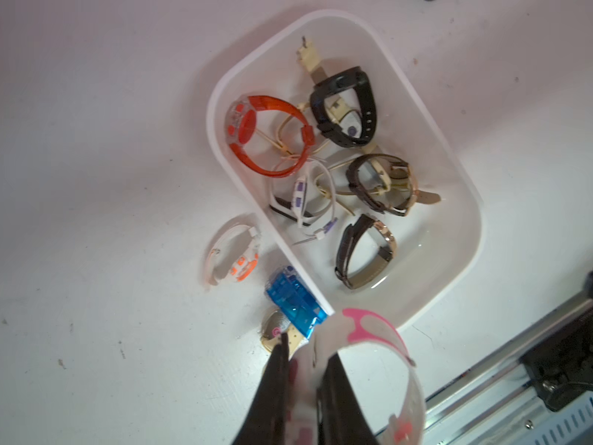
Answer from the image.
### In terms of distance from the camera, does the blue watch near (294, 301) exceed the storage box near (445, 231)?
Nope

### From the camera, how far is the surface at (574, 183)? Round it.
0.30 m

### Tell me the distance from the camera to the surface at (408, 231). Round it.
0.28 m

